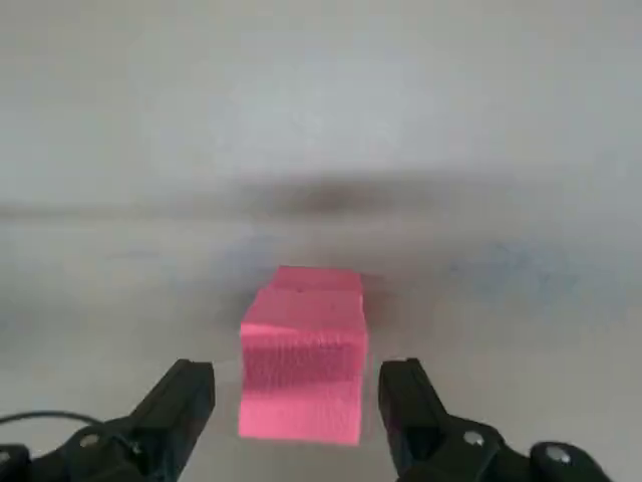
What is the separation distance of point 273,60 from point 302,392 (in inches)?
8.61

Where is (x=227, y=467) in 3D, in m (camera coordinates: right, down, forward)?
(-0.086, 0.198, 0.342)

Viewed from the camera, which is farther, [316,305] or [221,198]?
[221,198]

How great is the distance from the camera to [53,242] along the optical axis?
303mm

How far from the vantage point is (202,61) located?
0.27 meters

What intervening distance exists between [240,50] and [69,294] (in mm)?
234

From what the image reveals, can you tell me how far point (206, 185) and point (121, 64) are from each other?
10.2 centimetres

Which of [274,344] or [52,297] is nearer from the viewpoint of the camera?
[274,344]

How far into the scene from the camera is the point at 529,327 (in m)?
0.31

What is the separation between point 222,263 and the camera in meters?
0.30

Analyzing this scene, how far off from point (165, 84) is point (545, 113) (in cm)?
27.2

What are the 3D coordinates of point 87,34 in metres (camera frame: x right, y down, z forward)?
(-0.167, -0.149, 0.271)

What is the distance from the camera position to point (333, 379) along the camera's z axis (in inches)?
7.28

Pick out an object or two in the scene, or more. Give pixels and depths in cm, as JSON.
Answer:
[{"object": "red block", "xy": [302, 351], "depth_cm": 18.3}]

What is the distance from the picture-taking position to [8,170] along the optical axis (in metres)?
0.29

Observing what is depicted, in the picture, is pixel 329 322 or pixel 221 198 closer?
pixel 329 322

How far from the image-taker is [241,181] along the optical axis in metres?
0.29

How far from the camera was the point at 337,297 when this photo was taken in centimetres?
22.8
